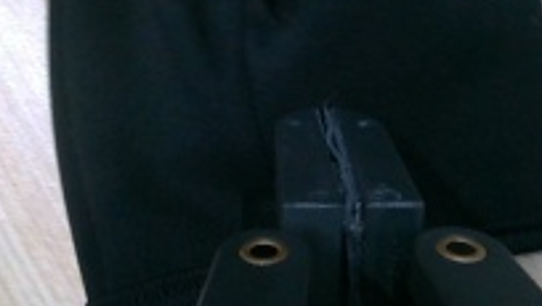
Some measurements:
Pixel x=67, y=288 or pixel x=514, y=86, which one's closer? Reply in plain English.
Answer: Pretty sure it's pixel x=514, y=86.
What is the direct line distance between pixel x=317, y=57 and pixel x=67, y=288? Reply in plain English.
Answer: Looks like 7.0 centimetres.
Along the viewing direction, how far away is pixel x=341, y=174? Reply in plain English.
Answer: Close to 8.4 centimetres.
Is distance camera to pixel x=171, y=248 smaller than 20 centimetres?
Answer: yes
